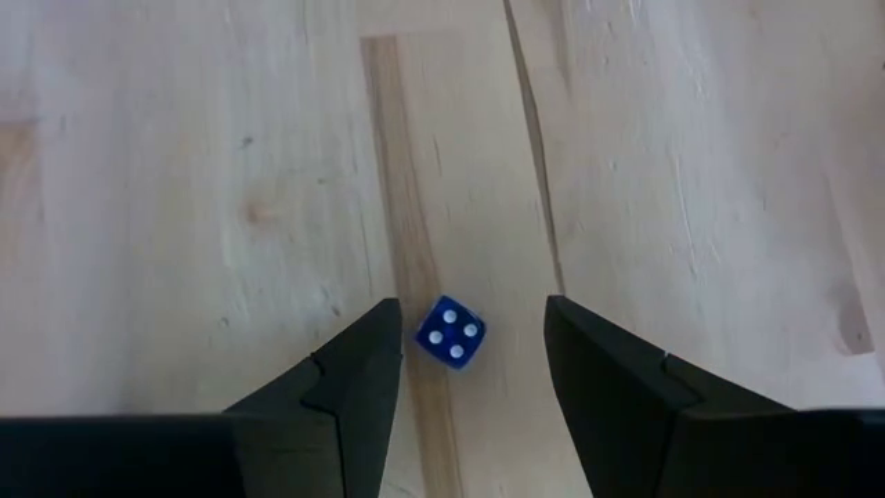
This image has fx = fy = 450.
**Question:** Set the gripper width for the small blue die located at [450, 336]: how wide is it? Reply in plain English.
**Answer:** I'd put it at 14 mm.

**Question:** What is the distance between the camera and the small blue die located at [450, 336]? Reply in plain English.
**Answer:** Close to 109 mm.

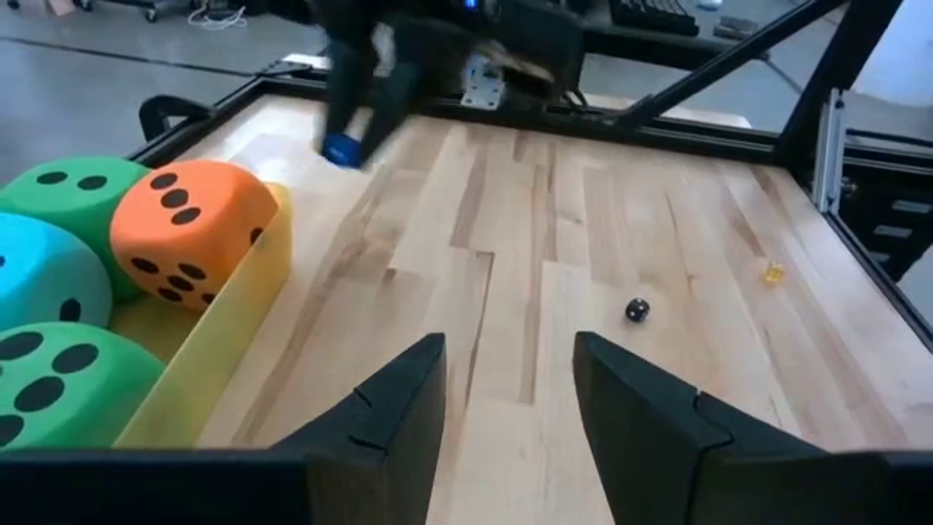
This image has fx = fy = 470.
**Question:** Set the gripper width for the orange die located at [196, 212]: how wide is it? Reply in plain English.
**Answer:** I'd put it at 88 mm.

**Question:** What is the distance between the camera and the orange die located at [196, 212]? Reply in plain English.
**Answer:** Close to 296 mm.

